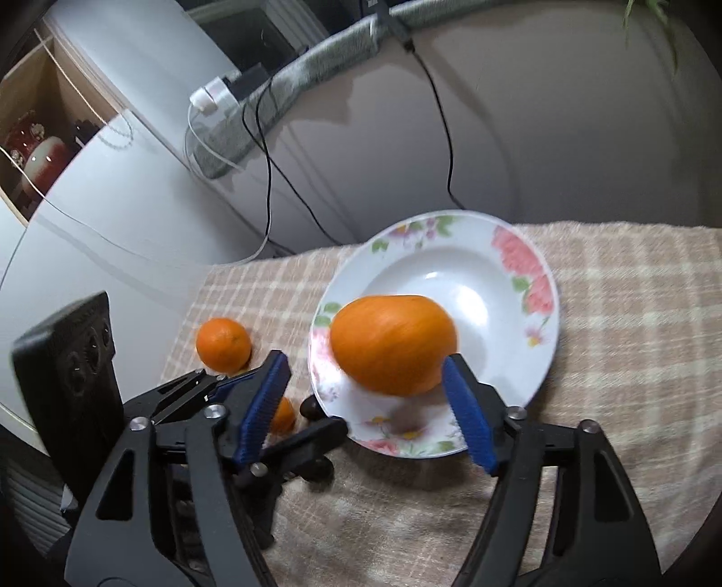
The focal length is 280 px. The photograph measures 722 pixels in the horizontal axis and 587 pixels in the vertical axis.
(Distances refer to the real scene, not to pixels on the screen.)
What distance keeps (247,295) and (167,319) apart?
22.3 centimetres

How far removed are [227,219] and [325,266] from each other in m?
0.373

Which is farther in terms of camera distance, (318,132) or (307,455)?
(318,132)

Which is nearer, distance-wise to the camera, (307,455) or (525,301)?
(307,455)

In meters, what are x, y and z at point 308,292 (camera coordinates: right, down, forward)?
(-0.059, 0.007, 0.300)

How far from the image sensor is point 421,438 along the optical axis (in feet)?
0.441

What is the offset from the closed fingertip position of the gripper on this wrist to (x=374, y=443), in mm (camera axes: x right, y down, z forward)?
(6, 53, 11)

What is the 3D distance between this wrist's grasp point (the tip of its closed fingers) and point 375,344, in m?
0.010

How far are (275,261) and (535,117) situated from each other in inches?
14.85

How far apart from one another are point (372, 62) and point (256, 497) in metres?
0.364

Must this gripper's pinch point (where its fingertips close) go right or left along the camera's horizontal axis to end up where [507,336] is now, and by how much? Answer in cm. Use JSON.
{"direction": "right", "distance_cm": 8.8}

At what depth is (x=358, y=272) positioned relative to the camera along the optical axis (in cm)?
23.4

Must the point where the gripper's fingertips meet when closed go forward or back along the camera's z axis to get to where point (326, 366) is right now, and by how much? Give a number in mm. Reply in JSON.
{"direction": "forward", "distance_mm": 67}

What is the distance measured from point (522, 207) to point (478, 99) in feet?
0.570

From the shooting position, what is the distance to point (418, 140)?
0.310m

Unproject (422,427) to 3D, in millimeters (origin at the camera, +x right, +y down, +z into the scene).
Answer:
(34, 81, 142)

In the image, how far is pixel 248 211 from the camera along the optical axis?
0.552 m

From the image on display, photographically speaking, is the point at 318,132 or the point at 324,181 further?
the point at 324,181

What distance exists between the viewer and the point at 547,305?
0.435 ft

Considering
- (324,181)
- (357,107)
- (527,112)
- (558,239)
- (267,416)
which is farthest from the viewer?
(324,181)

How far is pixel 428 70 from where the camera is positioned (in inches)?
8.76

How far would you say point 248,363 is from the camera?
0.288 meters

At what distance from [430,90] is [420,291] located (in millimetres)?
223

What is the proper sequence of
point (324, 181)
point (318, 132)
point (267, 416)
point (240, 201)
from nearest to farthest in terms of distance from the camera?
point (267, 416)
point (318, 132)
point (324, 181)
point (240, 201)

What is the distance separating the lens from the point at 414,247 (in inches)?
8.74

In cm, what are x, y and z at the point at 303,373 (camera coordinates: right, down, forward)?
(-5.4, 8.0, 24.1)

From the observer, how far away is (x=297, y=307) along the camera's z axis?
0.295 meters
